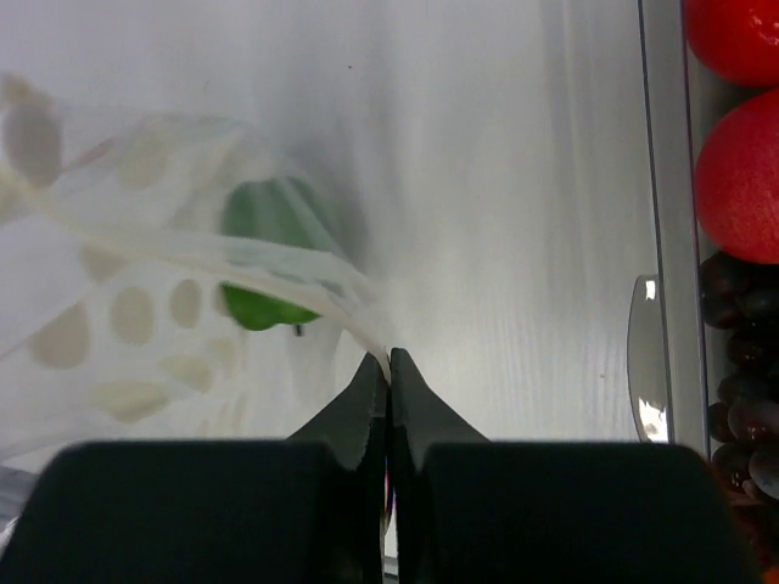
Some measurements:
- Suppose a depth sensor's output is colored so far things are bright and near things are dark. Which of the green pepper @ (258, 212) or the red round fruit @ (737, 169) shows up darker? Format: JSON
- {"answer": "the red round fruit"}
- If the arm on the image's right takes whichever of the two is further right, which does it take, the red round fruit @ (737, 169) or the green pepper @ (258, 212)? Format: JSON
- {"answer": "the red round fruit"}
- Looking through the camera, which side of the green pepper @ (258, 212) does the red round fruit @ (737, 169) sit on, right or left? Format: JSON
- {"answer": "right"}
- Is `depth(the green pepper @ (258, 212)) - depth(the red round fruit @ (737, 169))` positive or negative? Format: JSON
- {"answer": "positive"}
